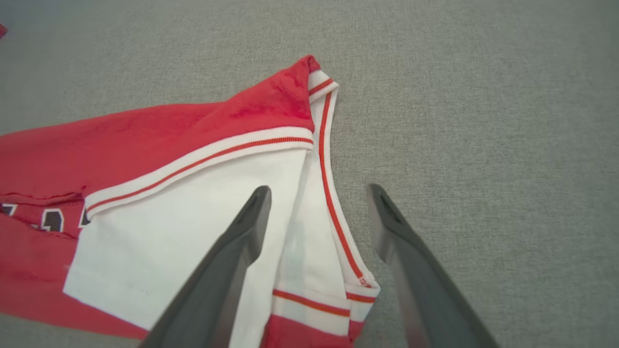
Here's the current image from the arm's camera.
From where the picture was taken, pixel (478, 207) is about 143 millimetres away.
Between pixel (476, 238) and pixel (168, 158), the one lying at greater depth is pixel (168, 158).
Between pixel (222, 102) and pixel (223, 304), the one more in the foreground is pixel (223, 304).
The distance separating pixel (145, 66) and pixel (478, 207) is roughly 304 millimetres.
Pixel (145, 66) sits 228 millimetres from the camera.
